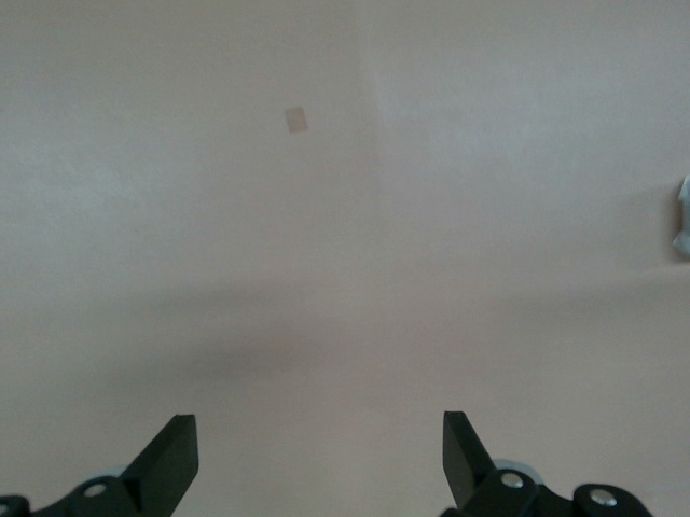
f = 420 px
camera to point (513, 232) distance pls 537 mm
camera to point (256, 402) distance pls 570 mm
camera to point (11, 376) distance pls 564 mm
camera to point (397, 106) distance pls 513 mm
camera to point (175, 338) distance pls 556 mm
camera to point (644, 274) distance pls 546 mm
